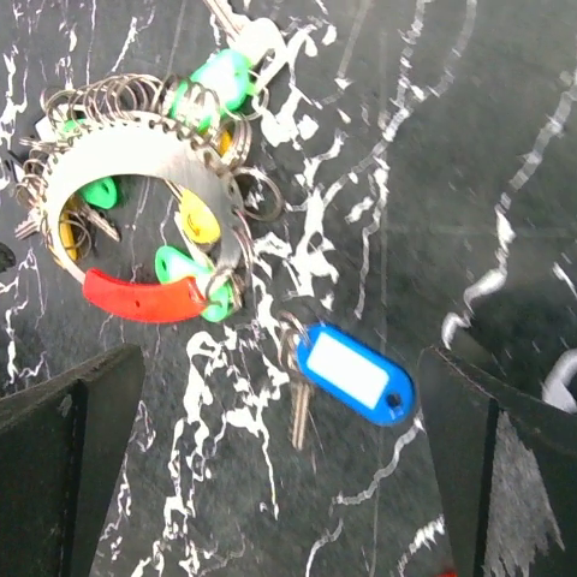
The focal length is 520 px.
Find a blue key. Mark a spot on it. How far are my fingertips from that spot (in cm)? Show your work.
Where the fingertips would meet: at (277, 355), depth: about 14.9 cm
Blue key: at (340, 366), depth: about 19.3 cm
Forward = object depth - fingertip depth = 19.3 - 14.9 = 4.4 cm
Right of the fingertips: about 2.1 cm
Down from the fingertips: about 0.9 cm
Straight-line distance = sqrt(forward^2 + right^2 + down^2) = sqrt(4.4^2 + 2.1^2 + 0.9^2) = 5.0 cm
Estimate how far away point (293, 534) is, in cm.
23.4
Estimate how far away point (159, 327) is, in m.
0.259
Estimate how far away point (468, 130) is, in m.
0.154
